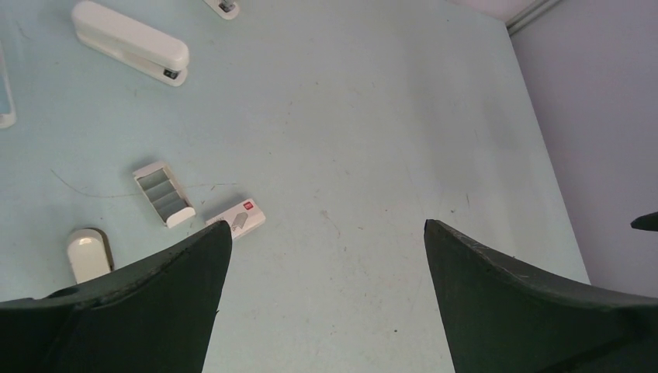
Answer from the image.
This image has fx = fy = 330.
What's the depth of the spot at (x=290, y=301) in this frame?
Around 37.2 cm.
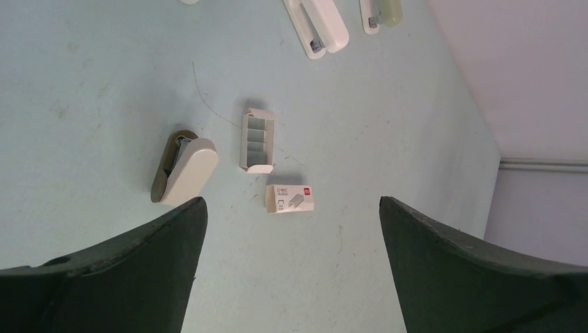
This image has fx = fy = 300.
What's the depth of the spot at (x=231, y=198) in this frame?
Around 29.9 cm.
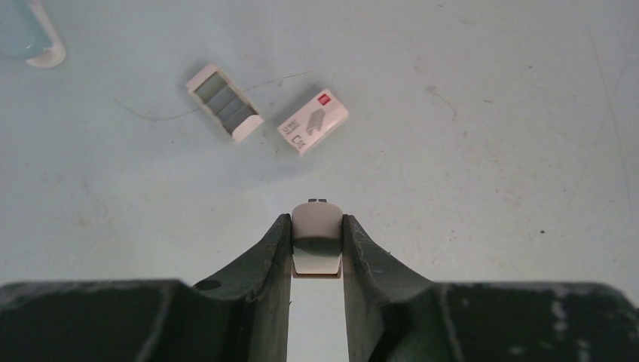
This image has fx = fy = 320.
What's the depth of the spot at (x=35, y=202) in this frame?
Around 27.0 cm.
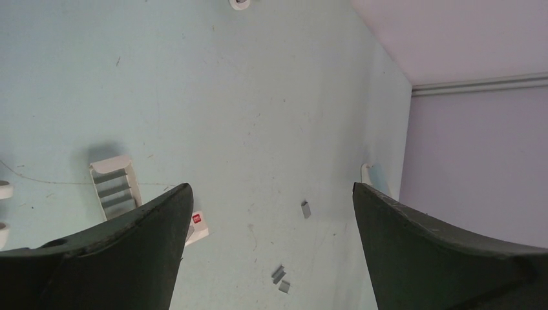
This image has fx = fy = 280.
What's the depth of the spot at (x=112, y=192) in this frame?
Around 23.6 cm.
